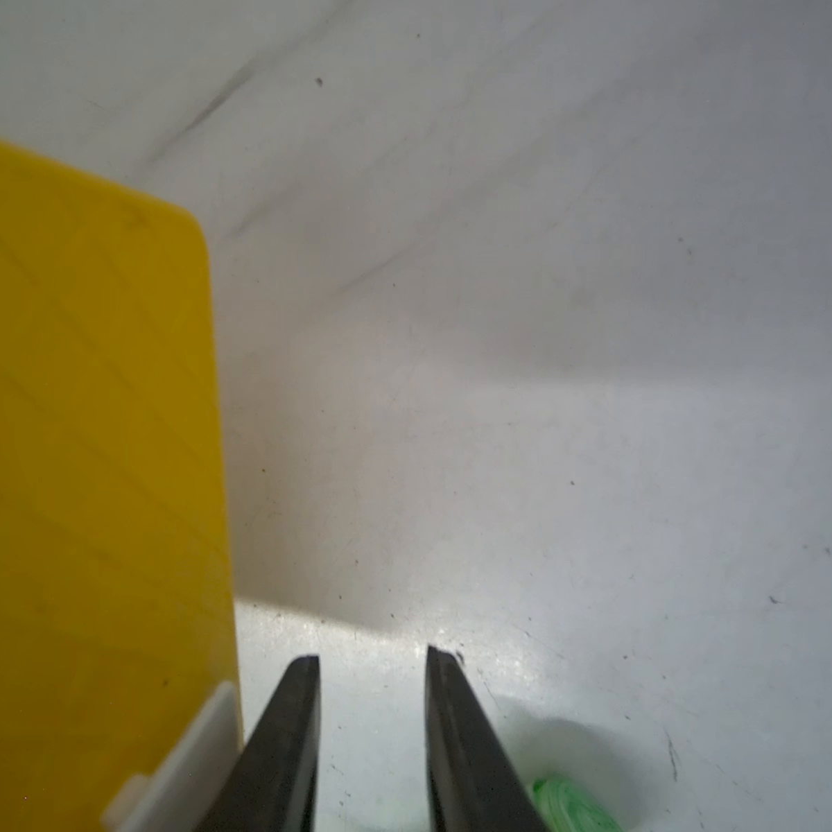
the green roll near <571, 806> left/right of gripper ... right
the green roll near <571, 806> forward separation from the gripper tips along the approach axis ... 0.019m
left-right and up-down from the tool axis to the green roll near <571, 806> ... right by 0.063m and down by 0.083m
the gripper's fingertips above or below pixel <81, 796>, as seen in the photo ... above
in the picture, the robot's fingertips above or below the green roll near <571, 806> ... above
